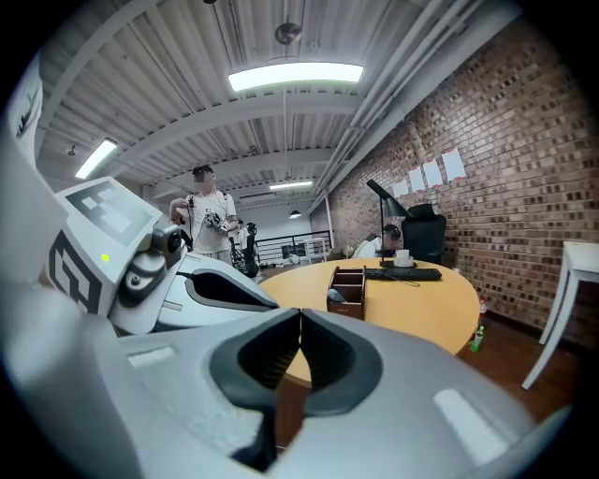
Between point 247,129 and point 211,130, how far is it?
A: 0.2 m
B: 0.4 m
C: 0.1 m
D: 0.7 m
D
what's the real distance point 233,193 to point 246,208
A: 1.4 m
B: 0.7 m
B
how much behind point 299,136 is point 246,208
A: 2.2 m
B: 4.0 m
A
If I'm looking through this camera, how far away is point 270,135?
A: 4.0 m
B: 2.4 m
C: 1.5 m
B
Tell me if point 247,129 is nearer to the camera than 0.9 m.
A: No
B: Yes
A
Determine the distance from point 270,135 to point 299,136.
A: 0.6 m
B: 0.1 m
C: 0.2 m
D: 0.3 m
A
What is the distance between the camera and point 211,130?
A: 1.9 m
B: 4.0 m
A
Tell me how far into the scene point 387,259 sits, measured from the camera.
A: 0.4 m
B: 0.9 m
B
